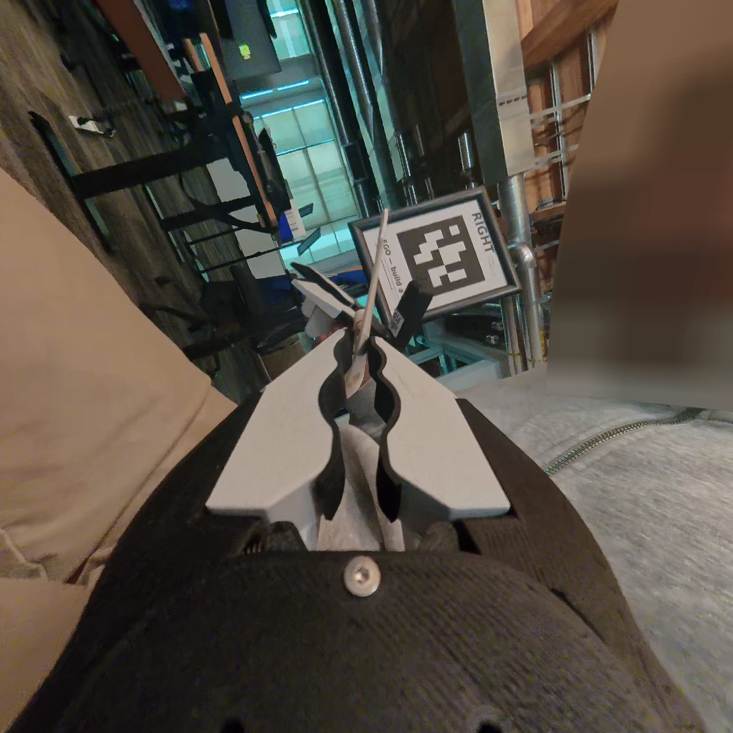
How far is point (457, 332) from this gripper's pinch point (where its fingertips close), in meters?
4.478

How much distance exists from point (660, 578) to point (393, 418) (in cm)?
18.2

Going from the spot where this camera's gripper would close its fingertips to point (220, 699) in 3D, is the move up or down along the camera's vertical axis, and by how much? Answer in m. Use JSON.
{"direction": "down", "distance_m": 0.056}

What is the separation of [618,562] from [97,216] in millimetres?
2045

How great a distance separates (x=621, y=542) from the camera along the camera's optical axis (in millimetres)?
179

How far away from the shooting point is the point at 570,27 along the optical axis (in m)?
2.181

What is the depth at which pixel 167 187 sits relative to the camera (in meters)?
2.951

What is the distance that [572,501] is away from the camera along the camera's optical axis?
0.211m

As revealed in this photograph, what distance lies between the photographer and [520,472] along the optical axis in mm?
72

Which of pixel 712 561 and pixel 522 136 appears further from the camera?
pixel 522 136

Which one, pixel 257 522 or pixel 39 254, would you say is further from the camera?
pixel 39 254

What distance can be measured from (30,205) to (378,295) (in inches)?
19.92

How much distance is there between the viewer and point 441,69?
3.379m

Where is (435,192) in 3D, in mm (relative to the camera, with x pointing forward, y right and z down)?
(4263, 950, -2416)

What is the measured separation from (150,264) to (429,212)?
1945mm

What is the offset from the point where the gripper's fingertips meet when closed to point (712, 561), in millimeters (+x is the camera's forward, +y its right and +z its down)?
(3, 175, 113)

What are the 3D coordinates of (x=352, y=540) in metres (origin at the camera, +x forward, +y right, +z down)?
(0.212, -0.010, 0.120)

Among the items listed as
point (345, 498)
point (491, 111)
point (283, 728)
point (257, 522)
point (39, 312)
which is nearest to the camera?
point (283, 728)

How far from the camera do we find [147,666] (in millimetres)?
41

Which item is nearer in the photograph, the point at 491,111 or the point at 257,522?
the point at 257,522

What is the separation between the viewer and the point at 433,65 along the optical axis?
136.71 inches

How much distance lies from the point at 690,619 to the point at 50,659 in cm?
24.5

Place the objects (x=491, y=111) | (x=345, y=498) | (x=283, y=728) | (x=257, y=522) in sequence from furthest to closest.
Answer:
(x=491, y=111) → (x=345, y=498) → (x=257, y=522) → (x=283, y=728)

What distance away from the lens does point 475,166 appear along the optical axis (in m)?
2.832

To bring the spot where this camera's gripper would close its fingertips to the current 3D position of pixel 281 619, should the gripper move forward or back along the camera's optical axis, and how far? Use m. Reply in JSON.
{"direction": "back", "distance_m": 0.107}

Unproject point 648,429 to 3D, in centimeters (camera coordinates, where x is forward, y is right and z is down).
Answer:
(24.1, 22.1, 4.9)

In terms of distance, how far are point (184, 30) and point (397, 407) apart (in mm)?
2997
